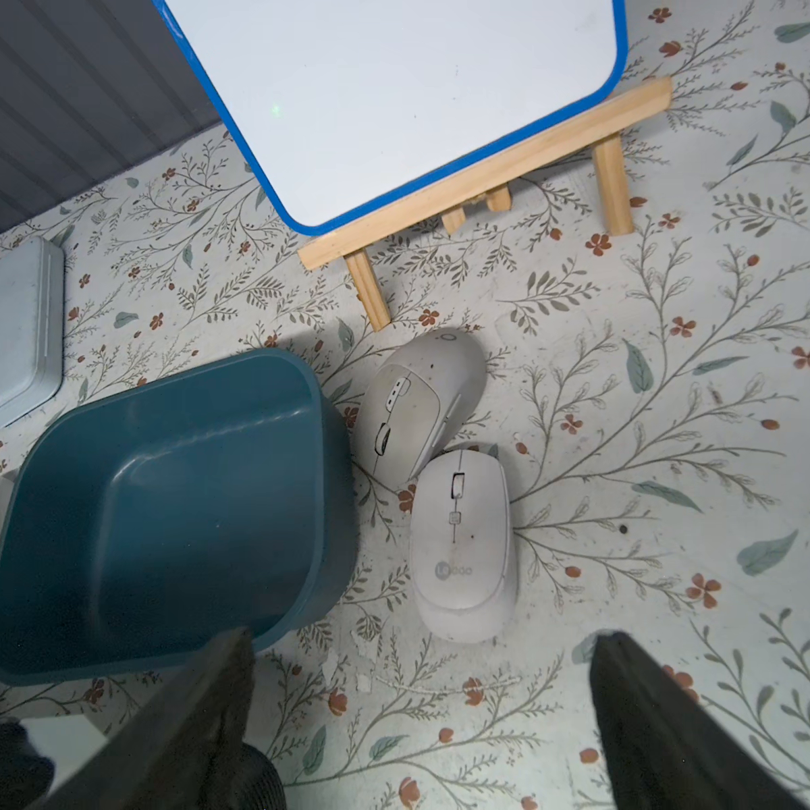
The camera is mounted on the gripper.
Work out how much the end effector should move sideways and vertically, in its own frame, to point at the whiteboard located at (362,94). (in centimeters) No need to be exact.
4 centimetres left / 11 centimetres up
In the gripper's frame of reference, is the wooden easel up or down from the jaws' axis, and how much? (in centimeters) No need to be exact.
10 centimetres up
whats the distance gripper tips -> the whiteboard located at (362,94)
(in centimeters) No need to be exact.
~25 centimetres
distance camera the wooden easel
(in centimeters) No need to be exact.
~24 centimetres
